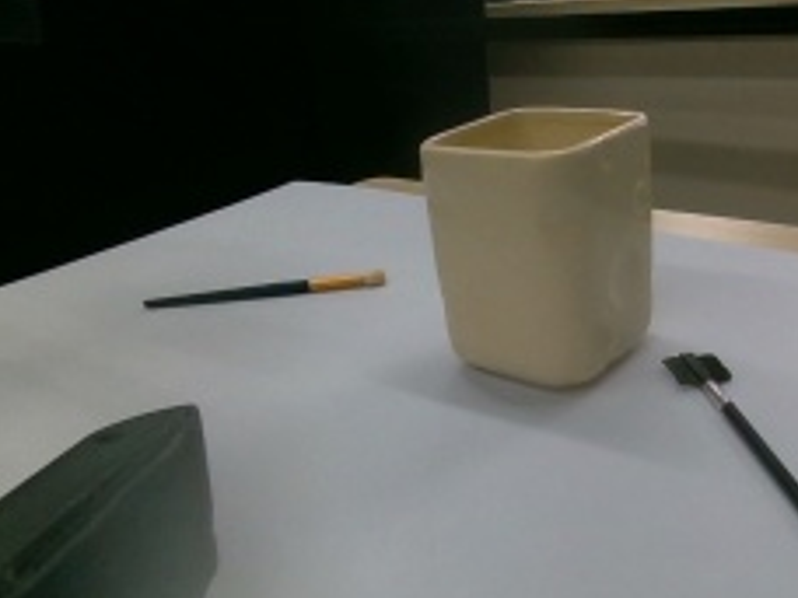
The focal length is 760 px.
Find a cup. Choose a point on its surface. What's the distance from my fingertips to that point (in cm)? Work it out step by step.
Where the fingertips would meet: at (569, 437), depth ≈ 11.2 cm
Cup: at (540, 169), depth ≈ 29.5 cm
Forward = object depth − fingertip depth = 29.5 − 11.2 = 18.3 cm
Right of the fingertips ≈ 0.4 cm
Down from the fingertips ≈ -9.1 cm
Straight-line distance = √(forward² + right² + down²) = √(18.3² + 0.4² + (-9.1)²) = 20.4 cm
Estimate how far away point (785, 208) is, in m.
1.517
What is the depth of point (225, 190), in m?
1.228
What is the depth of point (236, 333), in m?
0.447
